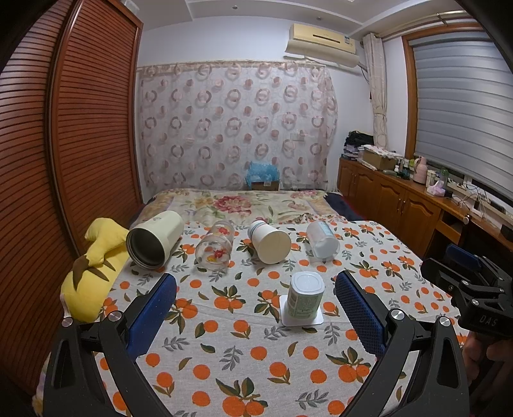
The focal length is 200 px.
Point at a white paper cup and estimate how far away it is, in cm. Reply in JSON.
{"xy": [270, 245], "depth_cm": 36.0}
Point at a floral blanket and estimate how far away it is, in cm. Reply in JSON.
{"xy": [244, 205], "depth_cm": 134.0}
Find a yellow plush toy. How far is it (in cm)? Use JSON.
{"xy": [93, 269], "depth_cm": 40.3}
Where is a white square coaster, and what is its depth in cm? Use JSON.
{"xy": [287, 320], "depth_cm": 25.5}
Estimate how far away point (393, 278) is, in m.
0.319
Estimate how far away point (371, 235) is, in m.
0.477
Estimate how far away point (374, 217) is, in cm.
166.3
